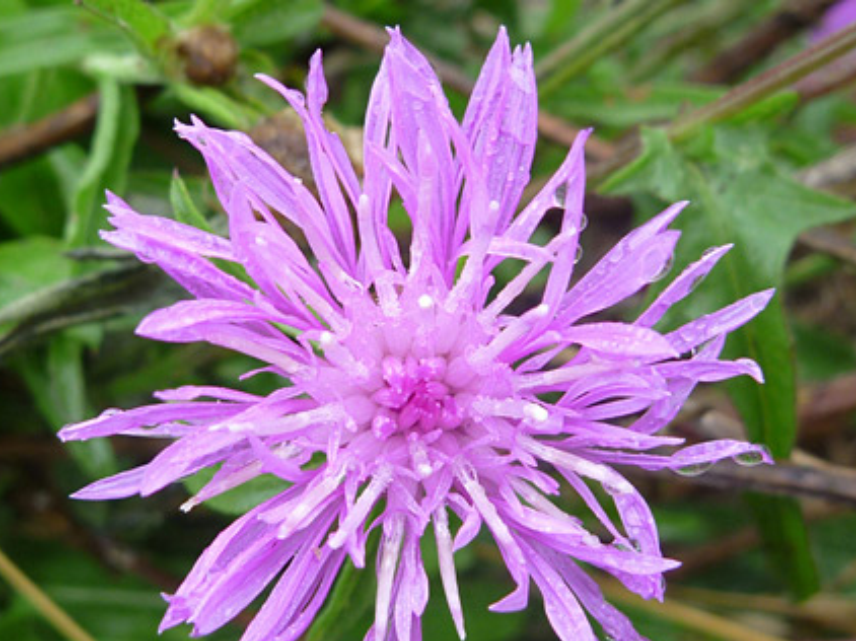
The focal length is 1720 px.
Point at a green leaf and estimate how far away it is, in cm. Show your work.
Position in the image: (745, 270)
Edges: (712, 132), (806, 595)
Span in the image = √((806 − 712)² + (595 − 132)²) = 472 px
Actual span ≈ 3.4 cm
Distance = focal length × actual span / span in the image = 1720 × 3.4 / 472 = 12.4 cm
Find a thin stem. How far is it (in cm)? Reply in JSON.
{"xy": [733, 633], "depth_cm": 15.4}
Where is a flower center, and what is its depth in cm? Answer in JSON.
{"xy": [414, 396], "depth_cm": 10.3}
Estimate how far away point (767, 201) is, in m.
0.126
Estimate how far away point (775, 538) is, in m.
0.133
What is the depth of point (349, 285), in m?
0.102
